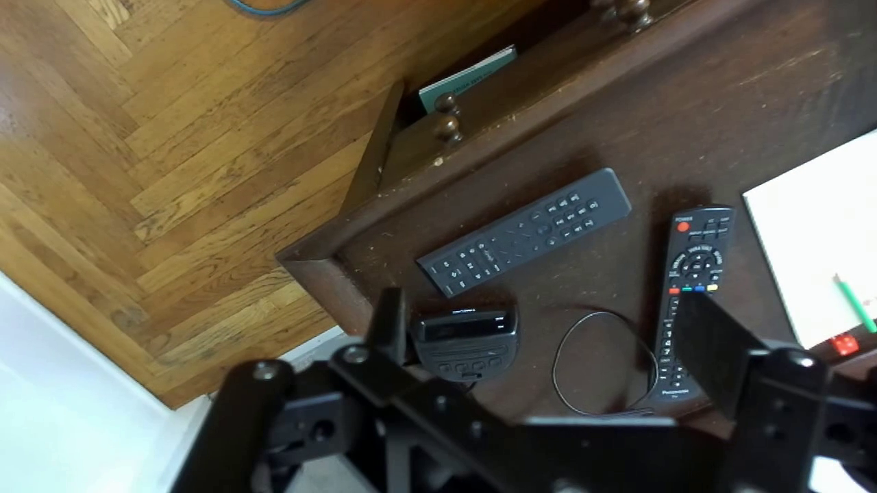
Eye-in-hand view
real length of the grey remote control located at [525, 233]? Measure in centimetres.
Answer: ~17.0 centimetres
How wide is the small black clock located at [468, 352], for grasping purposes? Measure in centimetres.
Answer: ~9.3 centimetres
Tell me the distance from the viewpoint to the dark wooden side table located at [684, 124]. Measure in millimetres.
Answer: ~378 millimetres
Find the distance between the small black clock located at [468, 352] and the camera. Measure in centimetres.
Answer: ~45.0 centimetres
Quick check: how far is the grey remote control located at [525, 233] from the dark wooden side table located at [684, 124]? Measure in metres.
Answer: ~0.144 metres
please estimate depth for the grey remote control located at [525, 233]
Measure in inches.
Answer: ~15.8 inches
